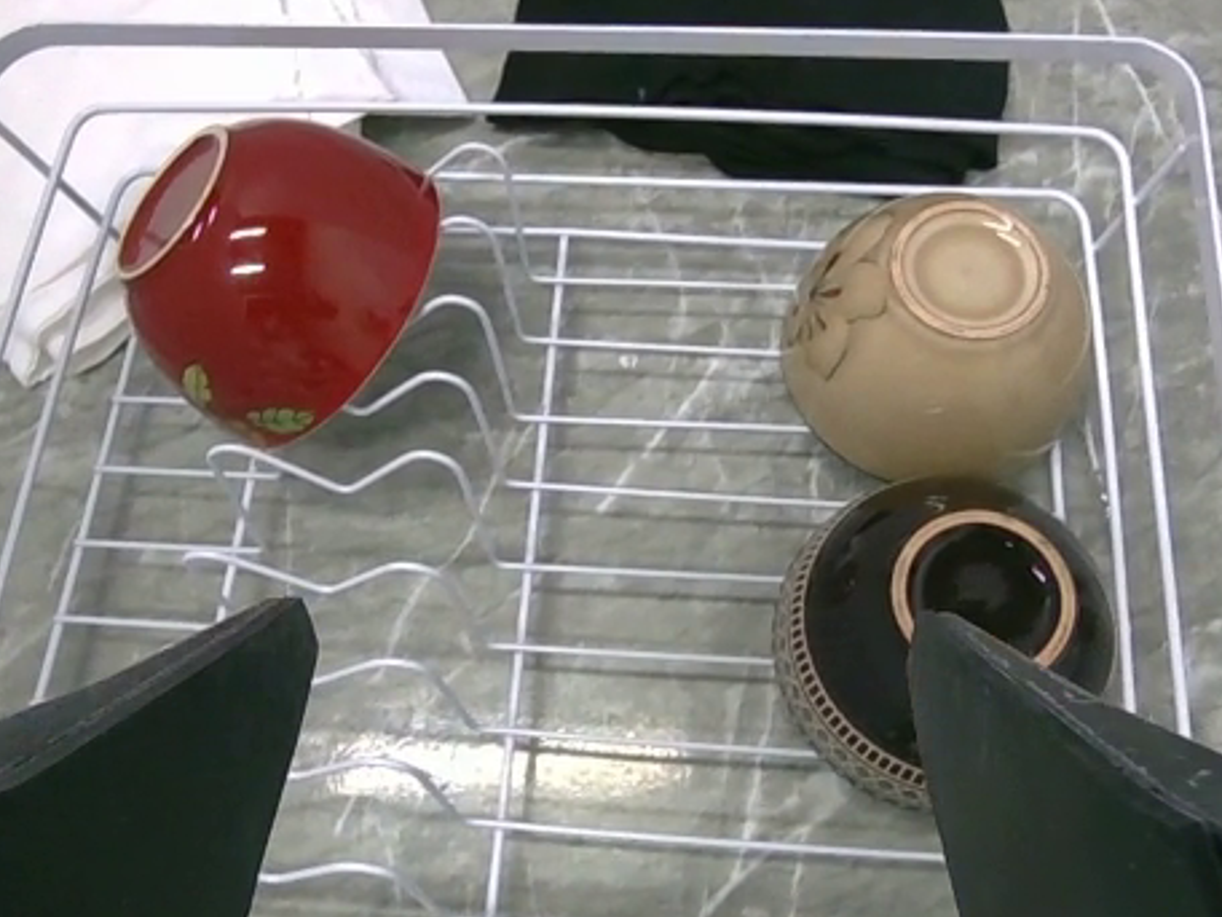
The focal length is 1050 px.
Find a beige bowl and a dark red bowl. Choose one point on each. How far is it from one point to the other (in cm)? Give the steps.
Beige bowl: at (936, 325), depth ≈ 33.7 cm
Dark red bowl: at (282, 242), depth ≈ 32.0 cm
Gap in the image plane ≈ 20.6 cm
Depth gap = 33.7 − 32.0 = 1.7 cm
Distance = √(gap in the image plane² + depth gap²) = √(20.6² + 1.7²) = 20.7 cm
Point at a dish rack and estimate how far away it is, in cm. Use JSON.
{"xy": [561, 853], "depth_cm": 36.5}
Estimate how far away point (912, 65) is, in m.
0.449
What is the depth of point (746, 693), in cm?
38.1
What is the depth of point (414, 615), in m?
0.397
